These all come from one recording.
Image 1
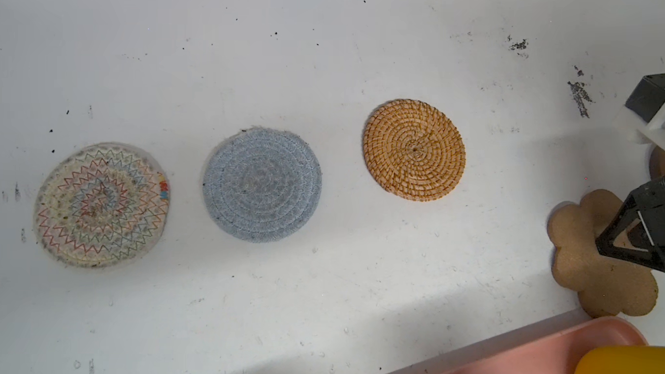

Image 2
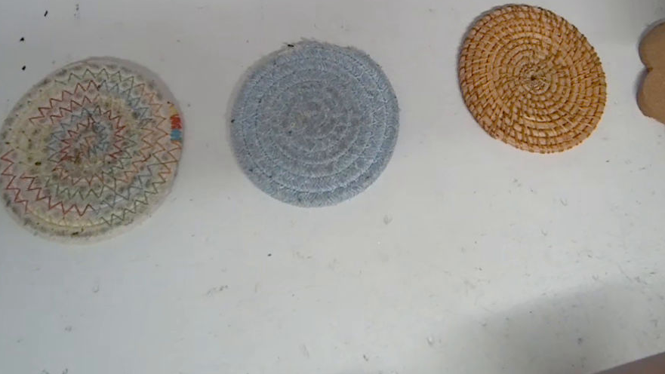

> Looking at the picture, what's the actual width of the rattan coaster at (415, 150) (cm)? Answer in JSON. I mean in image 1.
{"answer_cm": 10.8}
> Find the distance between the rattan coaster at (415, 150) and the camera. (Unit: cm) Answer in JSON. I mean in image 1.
{"answer_cm": 33.6}
